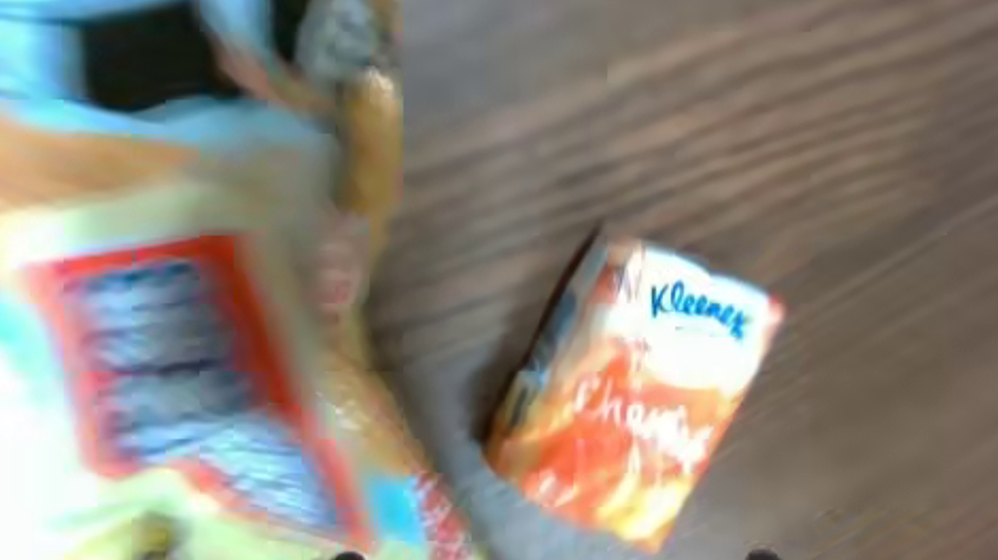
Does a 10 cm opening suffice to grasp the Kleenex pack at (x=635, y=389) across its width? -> Yes
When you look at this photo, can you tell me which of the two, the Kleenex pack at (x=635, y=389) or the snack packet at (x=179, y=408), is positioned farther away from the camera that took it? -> The Kleenex pack
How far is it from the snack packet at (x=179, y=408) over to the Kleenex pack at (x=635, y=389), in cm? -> 10.1 cm
